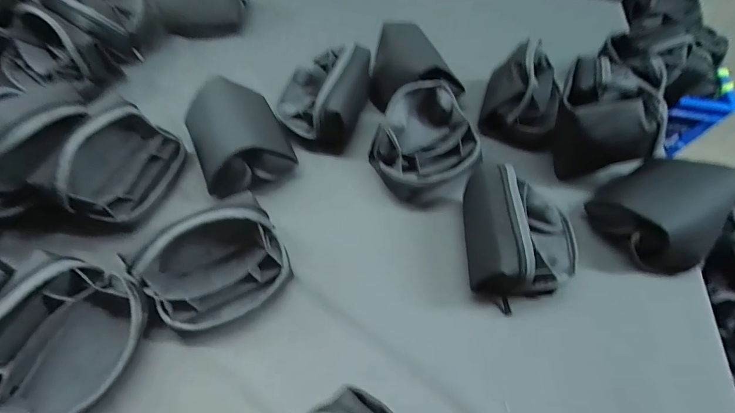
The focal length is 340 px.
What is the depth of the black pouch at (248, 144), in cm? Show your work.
Opposite edges: (211, 78), (249, 187)
Real size ≈ 17.5 cm
Size in pixels = √((249 − 211)² + (187 − 78)²) = 115 px
Depth = focal length × real size ÷ size in pixels = 340 × 17.5 ÷ 115 = 51.7 cm
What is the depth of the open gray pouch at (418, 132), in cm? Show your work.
Opposite edges: (397, 89), (454, 181)
Real size ≈ 17.2 cm
Size in pixels = √((454 − 397)² + (181 − 89)²) = 108 px
Depth = focal length × real size ÷ size in pixels = 340 × 17.2 ÷ 108 = 54.1 cm
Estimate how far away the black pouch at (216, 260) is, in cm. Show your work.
Opposite edges: (143, 294), (275, 228)
Real size ≈ 17.9 cm
Size in pixels = √((275 − 143)² + (294 − 228)²) = 148 px
Depth = focal length × real size ÷ size in pixels = 340 × 17.9 ÷ 148 = 41.1 cm
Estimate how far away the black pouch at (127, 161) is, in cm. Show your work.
Opposite edges: (143, 114), (70, 213)
Real size ≈ 17.2 cm
Size in pixels = √((143 − 70)² + (213 − 114)²) = 123 px
Depth = focal length × real size ÷ size in pixels = 340 × 17.2 ÷ 123 = 47.5 cm
